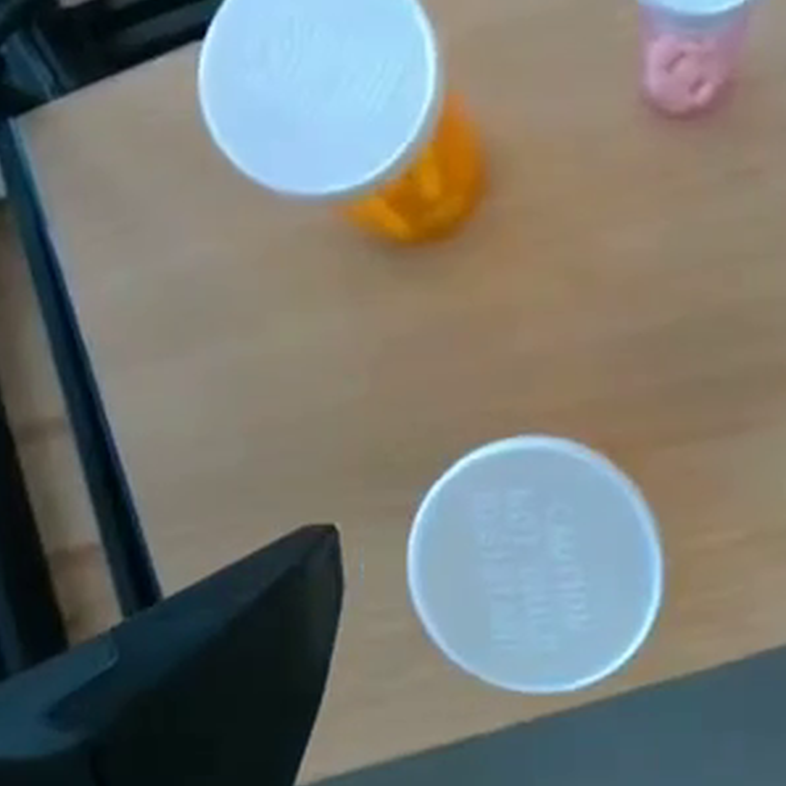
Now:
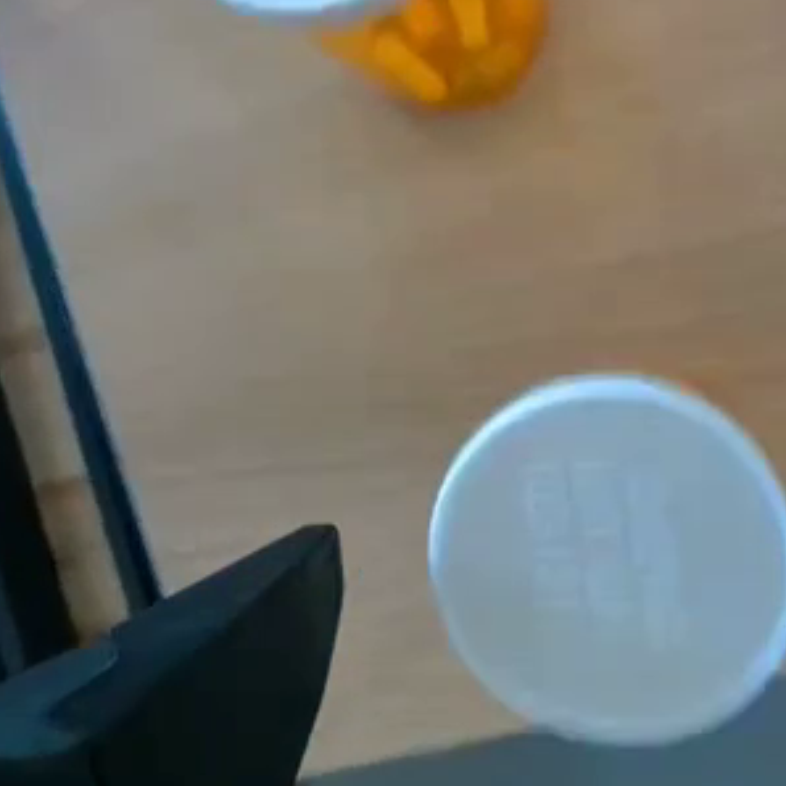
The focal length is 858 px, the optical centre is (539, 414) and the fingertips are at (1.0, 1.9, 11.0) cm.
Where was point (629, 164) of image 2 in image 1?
[551, 283]
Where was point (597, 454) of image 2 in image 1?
[524, 486]
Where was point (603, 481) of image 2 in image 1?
[529, 508]
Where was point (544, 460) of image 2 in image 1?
[488, 490]
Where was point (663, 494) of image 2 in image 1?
[571, 520]
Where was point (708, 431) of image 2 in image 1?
[602, 474]
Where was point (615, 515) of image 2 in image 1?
[537, 533]
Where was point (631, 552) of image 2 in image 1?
[550, 554]
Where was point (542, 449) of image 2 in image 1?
[486, 483]
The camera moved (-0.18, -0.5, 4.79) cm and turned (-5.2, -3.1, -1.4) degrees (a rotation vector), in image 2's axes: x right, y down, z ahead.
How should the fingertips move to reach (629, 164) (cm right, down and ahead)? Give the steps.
Same point in image 1: (551, 283)
Lens distortion: small
Without the rotation = (551, 283) rotated by (5.2, 3.1, 1.4) degrees = (602, 202)
Parallax in y = 202 - 164 = 38 px
Pixels from centre = 202 - 414 = -212 px
Depth = (focal length · move down - pixels from centre · move ahead) / parallax = (858 · (-0.5) - (-212) · 4.79) / 38 = (-429 - (-1015.48)) / 38 = 586.48 / 38 = 15.4 cm
Right of the camera = (x - centre x) · depth / focal length = (629 - 539) · 15.4 / 858 = 1.6 cm
Down from the camera = (y - centre y) · depth / focal length = (164 - 414) · 15.4 / 858 = -4.5 cm
From the fingertips = (right, down, depth) - fingertips = (1.6, -4.5, 15.4) - (1.0, 1.9, 11.0) = (0.6, -6.4, 4.4) cm
Between the fingers? no
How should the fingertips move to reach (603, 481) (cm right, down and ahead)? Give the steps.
Same point in image 1: (529, 508)
Lens distortion: small
Without the rotation = (529, 508) rotated by (5.2, 3.1, 1.4) degrees = (574, 430)
Parallax in y = 430 - 481 = -51 px
Pixels from centre = 430 - 414 = 16 px
Depth = (focal length · move down - pixels from centre · move ahead) / parallax = (858 · (-0.5) - 16 · 4.79) / (-51) = (-429 - 76.64) / (-51) = -505.64 / (-51) = 9.9 cm
Right of the camera = (x - centre x) · depth / focal length = (603 - 539) · 9.9 / 858 = 0.7 cm
Down from the camera = (y - centre y) · depth / focal length = (481 - 414) · 9.9 / 858 = 0.8 cm
From the fingertips = (right, down, depth) - fingertips = (0.7, 0.8, 9.9) - (1.0, 1.9, 11.0) = (-0.3, -1.1, -1.1) cm
Between the fingers? maybe
